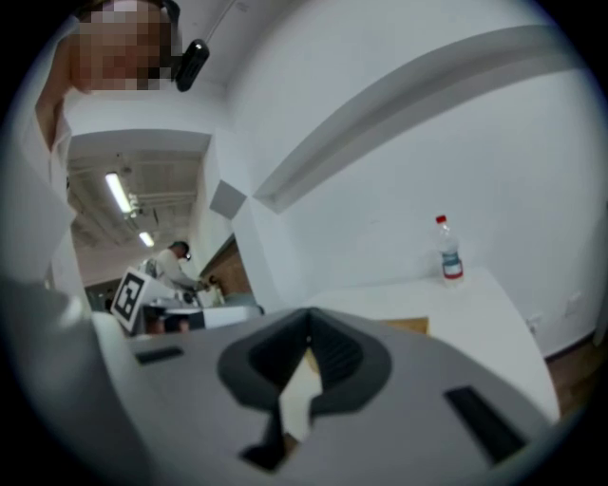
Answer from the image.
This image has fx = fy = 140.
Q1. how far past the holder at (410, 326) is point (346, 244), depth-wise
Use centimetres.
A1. 46.5

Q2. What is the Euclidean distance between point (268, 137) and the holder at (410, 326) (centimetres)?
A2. 96.1

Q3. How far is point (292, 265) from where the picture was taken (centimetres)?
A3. 91.8

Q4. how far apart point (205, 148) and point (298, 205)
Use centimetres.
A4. 102.3

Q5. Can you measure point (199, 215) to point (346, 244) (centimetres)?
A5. 289.2

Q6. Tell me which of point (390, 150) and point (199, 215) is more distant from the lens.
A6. point (199, 215)

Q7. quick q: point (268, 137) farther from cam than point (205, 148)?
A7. no

